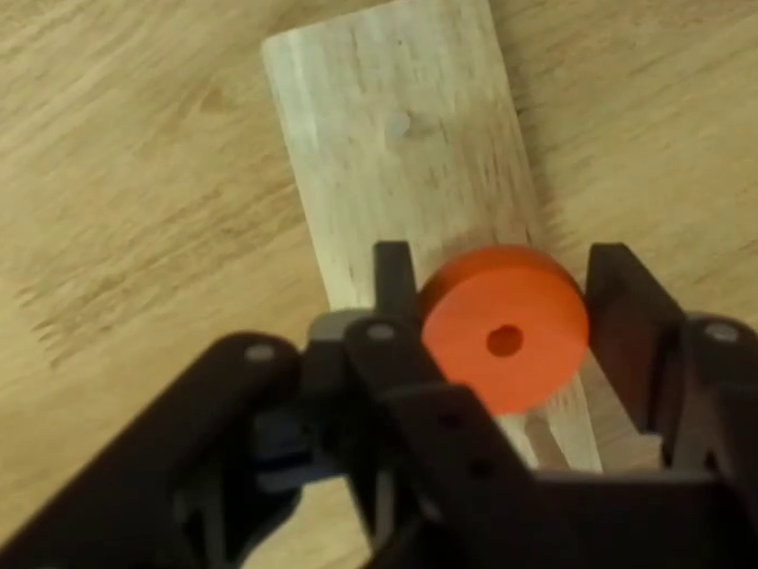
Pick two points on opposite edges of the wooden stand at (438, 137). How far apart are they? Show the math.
Physical size ~ 5.0 cm
Opposite edges: (295, 176), (517, 116)
Size in pixels = sqrt((517 - 295)**2 + (176 - 116)**2) = 230 px
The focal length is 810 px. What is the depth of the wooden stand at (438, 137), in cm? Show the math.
Depth = focal length * physical size / size in pixels = 810 * 5.0 / 230 = 17.6 cm
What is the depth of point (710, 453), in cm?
9.9
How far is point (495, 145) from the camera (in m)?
0.172
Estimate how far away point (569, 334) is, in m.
0.150
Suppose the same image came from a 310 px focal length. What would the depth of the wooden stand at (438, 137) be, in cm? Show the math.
Depth = focal length * physical size / size in pixels = 310 * 5.0 / 230 = 6.7 cm
